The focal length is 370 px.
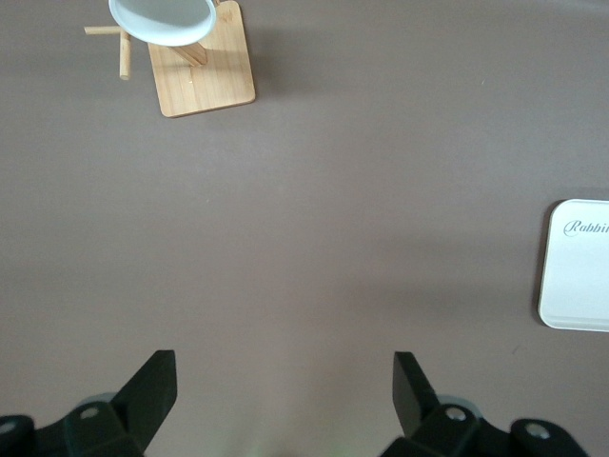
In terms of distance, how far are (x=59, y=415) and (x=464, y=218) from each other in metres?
0.830

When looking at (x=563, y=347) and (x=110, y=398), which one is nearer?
(x=110, y=398)

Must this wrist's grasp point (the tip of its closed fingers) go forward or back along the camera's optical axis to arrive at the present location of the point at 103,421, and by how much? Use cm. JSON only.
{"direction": "back", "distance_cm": 6.0}

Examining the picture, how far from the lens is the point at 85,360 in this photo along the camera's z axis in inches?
26.80

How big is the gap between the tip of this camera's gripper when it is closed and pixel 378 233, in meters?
0.488

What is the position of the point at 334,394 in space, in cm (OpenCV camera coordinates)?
(4.9, 29.4, 66.7)

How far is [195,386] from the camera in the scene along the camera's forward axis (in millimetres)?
677

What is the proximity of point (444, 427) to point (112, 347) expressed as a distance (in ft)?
2.356

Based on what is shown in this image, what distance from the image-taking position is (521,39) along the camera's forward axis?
0.583 metres

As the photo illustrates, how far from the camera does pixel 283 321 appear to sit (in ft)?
2.150

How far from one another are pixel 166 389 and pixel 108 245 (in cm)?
59.2

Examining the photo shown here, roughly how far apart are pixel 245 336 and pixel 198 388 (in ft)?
0.448

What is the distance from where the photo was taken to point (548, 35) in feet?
1.907

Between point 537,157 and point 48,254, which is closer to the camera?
point 537,157

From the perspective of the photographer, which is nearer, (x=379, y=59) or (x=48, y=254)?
(x=379, y=59)

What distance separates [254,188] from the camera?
0.630m

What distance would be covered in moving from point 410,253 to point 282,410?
37.0 cm

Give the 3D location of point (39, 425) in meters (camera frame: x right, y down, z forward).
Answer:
(-0.512, 0.368, 0.700)

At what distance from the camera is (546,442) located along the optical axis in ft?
0.298

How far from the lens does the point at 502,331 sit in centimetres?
64.0

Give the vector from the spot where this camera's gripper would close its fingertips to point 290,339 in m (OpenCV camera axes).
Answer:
(-0.020, 0.128, 0.494)

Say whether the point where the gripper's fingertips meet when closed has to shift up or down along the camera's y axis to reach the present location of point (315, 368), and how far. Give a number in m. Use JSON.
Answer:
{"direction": "down", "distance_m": 0.183}

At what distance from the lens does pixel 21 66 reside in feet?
2.043

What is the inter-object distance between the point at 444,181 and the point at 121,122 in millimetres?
558

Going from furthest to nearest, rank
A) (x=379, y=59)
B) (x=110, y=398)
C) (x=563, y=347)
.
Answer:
(x=563, y=347) → (x=379, y=59) → (x=110, y=398)

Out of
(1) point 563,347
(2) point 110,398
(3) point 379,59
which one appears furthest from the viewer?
(1) point 563,347

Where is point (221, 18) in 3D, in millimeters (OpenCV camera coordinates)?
(-140, -347, 593)
